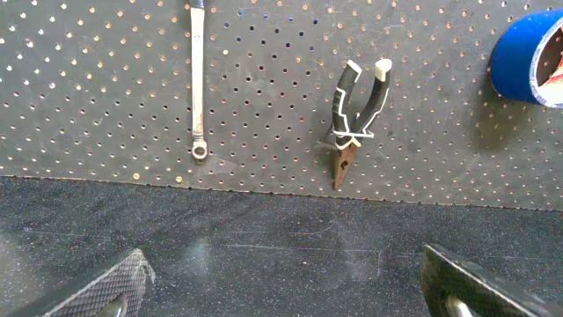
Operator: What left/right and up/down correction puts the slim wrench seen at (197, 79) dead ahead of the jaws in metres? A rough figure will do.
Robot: 0.10 to the left / 0.01 up
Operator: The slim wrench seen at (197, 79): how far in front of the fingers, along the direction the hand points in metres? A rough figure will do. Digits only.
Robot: 0.23
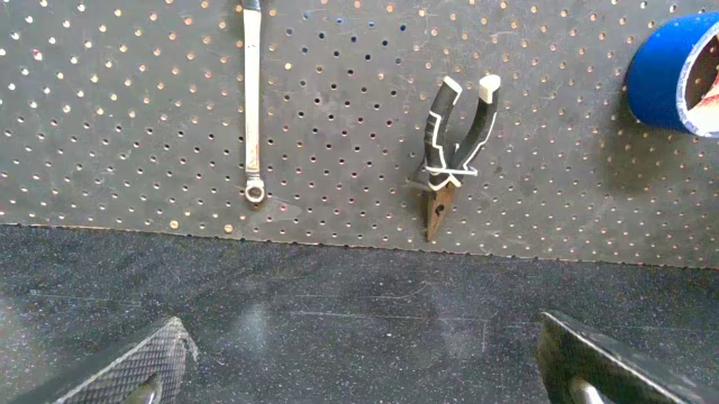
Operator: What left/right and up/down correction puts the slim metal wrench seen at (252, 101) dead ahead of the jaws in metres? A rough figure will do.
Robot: 0.10 to the left / 0.01 up
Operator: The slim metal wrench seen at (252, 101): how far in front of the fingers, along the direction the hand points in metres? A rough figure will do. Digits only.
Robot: 0.23
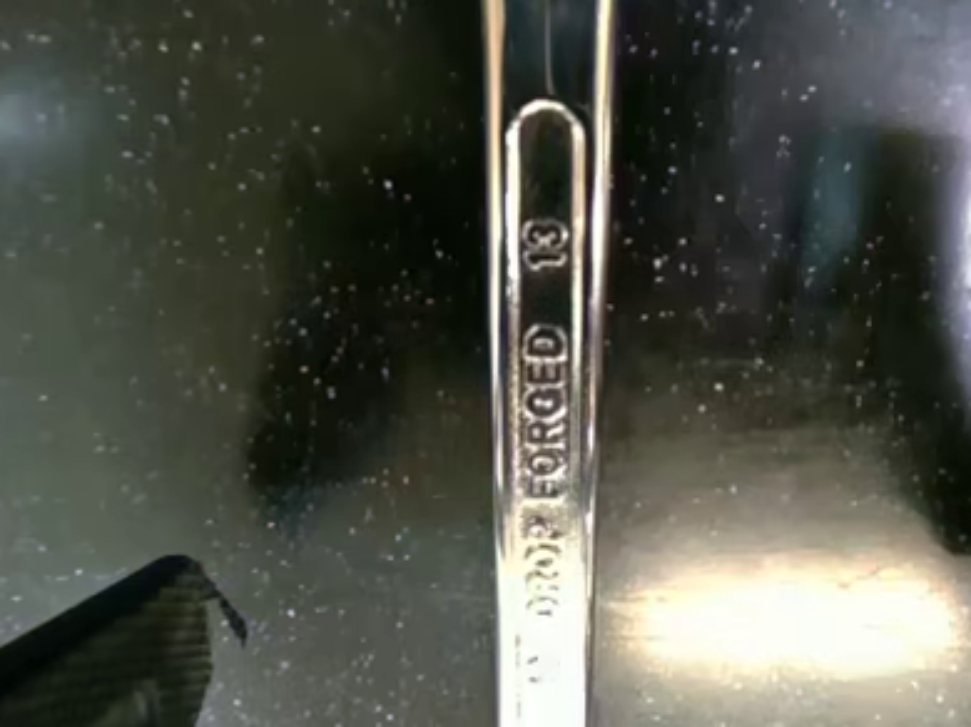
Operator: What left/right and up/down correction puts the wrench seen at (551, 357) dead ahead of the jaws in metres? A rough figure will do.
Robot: 0.00 to the left / 0.03 up
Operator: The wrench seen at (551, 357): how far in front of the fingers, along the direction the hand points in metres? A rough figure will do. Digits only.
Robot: 0.01
